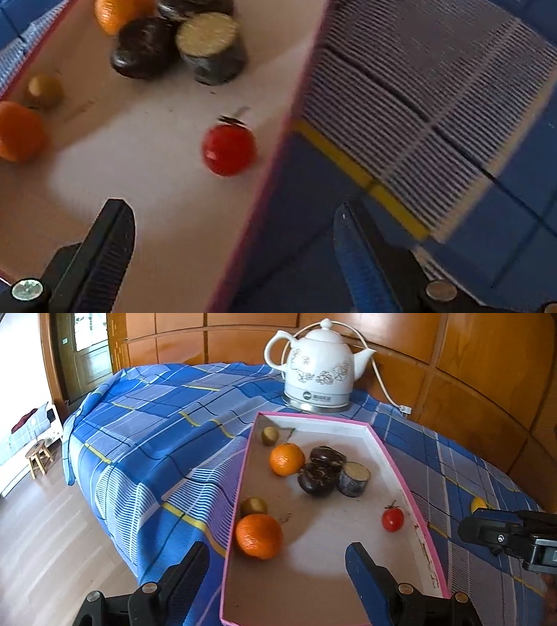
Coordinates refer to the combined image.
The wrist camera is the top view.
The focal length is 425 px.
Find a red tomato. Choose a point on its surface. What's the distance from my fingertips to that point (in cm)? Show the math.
Where the fingertips would meet: pixel (237, 209), depth ≈ 12.9 cm
Red tomato: pixel (229, 148), depth ≈ 19.5 cm
Forward = object depth - fingertip depth = 19.5 - 12.9 = 6.6 cm
Right of the fingertips ≈ -0.3 cm
Down from the fingertips ≈ -1.1 cm
Distance = sqrt(forward^2 + right^2 + down^2) = sqrt(6.6^2 + (-0.3)^2 + (-1.1)^2) = 6.7 cm
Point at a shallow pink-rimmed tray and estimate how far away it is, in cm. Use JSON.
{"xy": [277, 157], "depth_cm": 18.3}
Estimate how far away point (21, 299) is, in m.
0.069
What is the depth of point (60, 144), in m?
0.251
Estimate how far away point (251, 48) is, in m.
0.257
